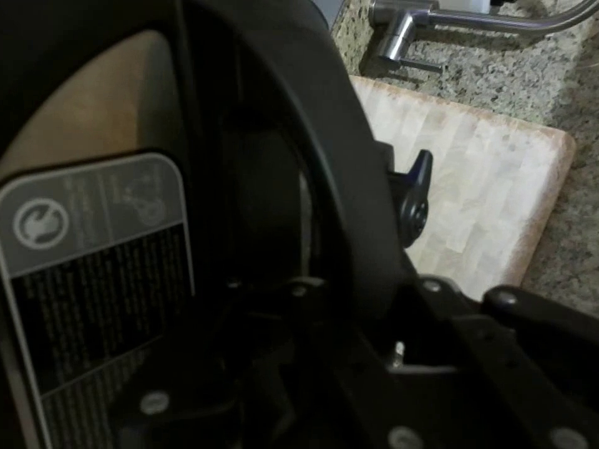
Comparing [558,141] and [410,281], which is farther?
[558,141]

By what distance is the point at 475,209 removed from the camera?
0.676 metres

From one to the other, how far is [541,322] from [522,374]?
3.0 cm

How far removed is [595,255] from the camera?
63.8 centimetres

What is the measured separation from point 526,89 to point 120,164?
744mm

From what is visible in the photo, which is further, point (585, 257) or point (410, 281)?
point (585, 257)

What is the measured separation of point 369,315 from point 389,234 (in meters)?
0.023

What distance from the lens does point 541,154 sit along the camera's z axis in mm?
649

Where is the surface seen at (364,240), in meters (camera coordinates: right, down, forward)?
(0.017, 0.004, 0.120)

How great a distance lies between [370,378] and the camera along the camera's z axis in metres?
0.084

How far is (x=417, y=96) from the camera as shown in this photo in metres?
0.739

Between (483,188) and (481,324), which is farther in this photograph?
(483,188)

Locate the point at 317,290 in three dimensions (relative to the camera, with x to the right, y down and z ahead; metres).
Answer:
(0.005, 0.018, 0.125)

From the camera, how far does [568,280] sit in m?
0.650

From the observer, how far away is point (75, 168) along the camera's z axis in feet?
0.393

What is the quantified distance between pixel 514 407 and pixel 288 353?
51mm

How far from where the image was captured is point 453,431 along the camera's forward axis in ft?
0.265
